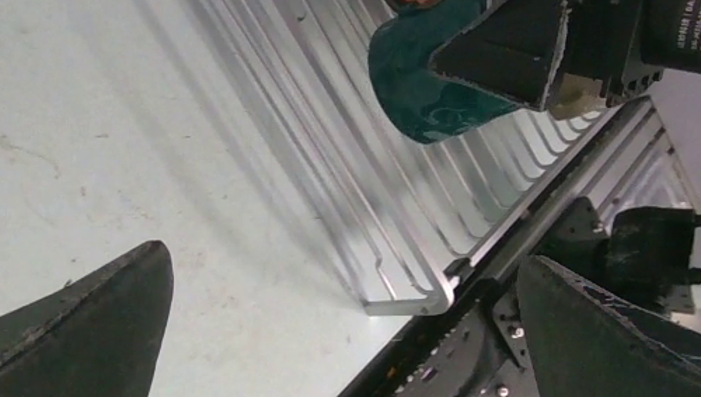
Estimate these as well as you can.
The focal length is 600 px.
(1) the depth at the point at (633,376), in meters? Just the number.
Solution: 0.089
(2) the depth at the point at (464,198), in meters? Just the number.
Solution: 0.550
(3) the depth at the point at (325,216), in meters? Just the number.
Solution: 0.463
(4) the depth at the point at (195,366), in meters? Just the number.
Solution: 0.388
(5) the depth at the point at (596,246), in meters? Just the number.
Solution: 0.545
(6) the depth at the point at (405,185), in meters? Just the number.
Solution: 0.513
